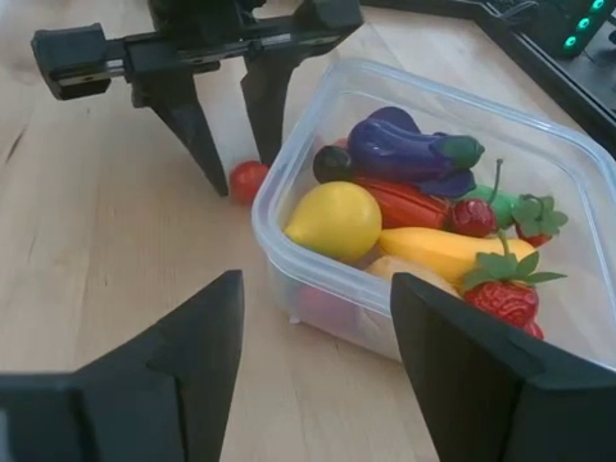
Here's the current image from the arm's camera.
(1) Between pixel (393, 434) and pixel (394, 125), how much farther out is the latter? (Unit: centimeters)
Solution: The depth of pixel (394, 125) minus the depth of pixel (393, 434) comes out to 5.8 cm.
(2) Between pixel (248, 376) and pixel (261, 171), which is further from where the shot was taken?
Solution: Of pixel (261, 171) and pixel (248, 376), the one with the larger depth is pixel (261, 171).
(3) Pixel (80, 272) closer than pixel (578, 216)? Reply YES or NO.
Solution: YES
(4) Work out how far pixel (465, 422) is from the camera's viewpoint. (Unit: centimeters)
Solution: Pixel (465, 422) appears at a camera distance of 7.4 cm.
